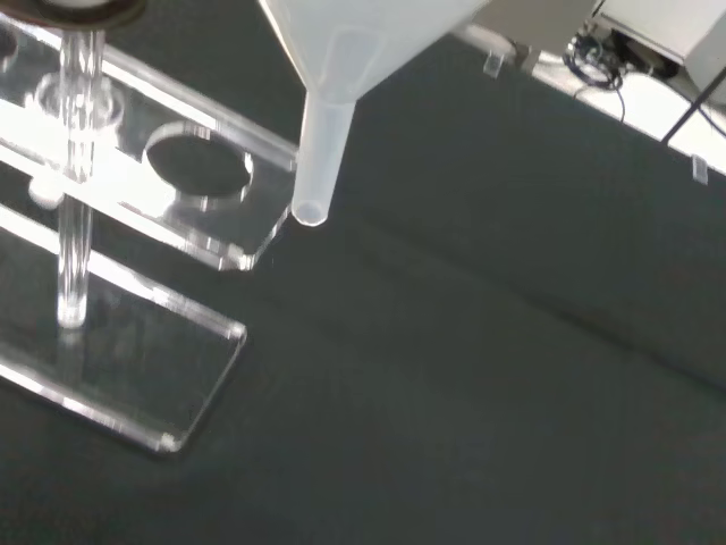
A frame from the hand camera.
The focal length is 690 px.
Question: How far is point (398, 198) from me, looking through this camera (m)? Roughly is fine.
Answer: 0.61 m

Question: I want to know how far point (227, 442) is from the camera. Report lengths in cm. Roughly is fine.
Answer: 42 cm

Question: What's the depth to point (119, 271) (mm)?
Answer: 464 mm

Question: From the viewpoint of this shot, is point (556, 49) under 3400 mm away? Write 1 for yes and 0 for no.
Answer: 1

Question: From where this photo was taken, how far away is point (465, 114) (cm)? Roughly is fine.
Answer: 71 cm

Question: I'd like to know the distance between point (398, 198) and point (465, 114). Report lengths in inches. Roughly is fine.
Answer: 6 in

